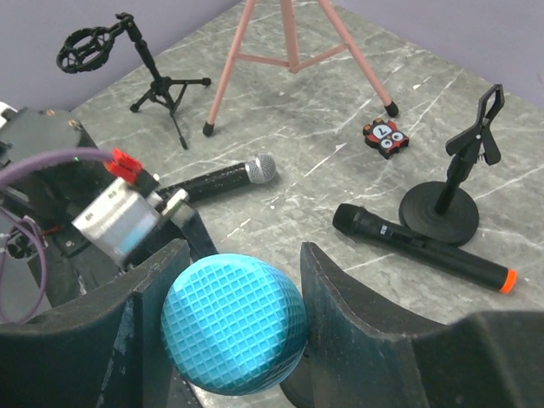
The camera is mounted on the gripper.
* **point (401, 69) observed depth (centimeters):** 73.4
* **point (186, 93) z distance from camera (centimeters):** 79.5
* **point (436, 46) depth (from camera) (centimeters):** 73.1
